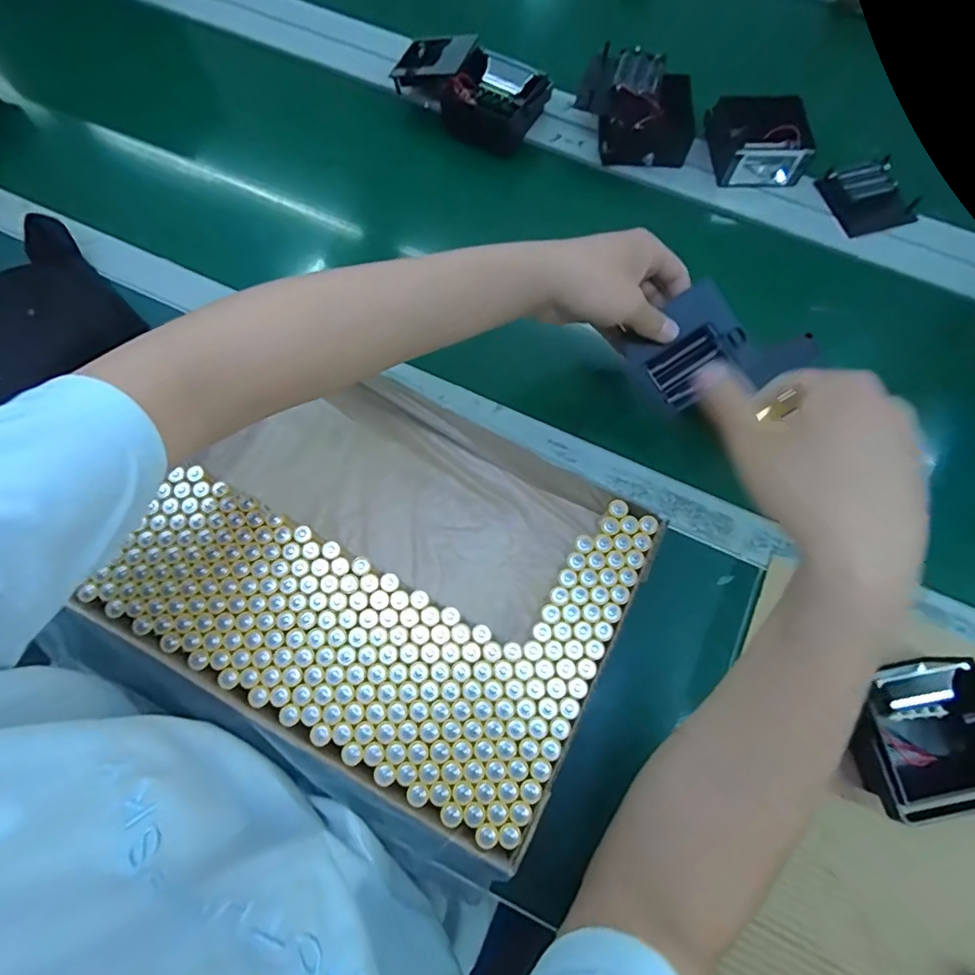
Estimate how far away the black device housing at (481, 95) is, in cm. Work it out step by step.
Edges: (403, 53), (533, 125)
Actual size: about 16.2 cm
Size in the image = sqrt((533 - 403)^2 + (125 - 53)^2) = 149 px
Focal length: about 520 px
Distance = focal length * actual size / size in the image = 520 * 16.2 / 149 = 56.5 cm
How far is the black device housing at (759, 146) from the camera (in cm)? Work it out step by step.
Edges: (705, 139), (814, 139)
Actual size: about 11.5 cm
Size in the image = 814 - 705 = 109 px
Distance = focal length * actual size / size in the image = 520 * 11.5 / 109 = 54.9 cm
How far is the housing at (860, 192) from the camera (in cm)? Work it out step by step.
Edges: (835, 219), (919, 197)
Actual size: about 9.0 cm
Size in the image = sqrt((919 - 835)^2 + (219 - 197)^2) = 87 px
Distance = focal length * actual size / size in the image = 520 * 9.0 / 87 = 53.8 cm
